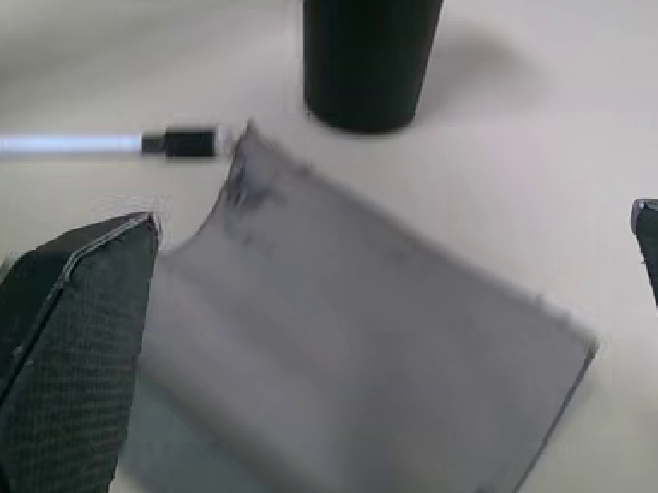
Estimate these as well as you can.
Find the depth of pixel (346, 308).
Approx. 24.3 cm.
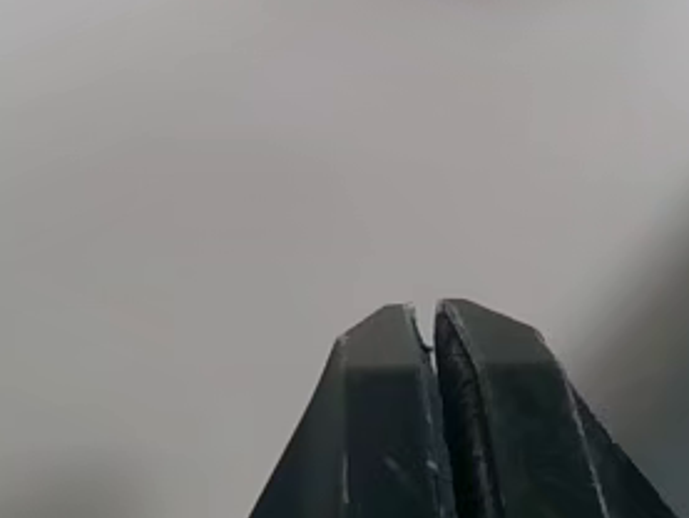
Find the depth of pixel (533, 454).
Approx. 6.8 cm.
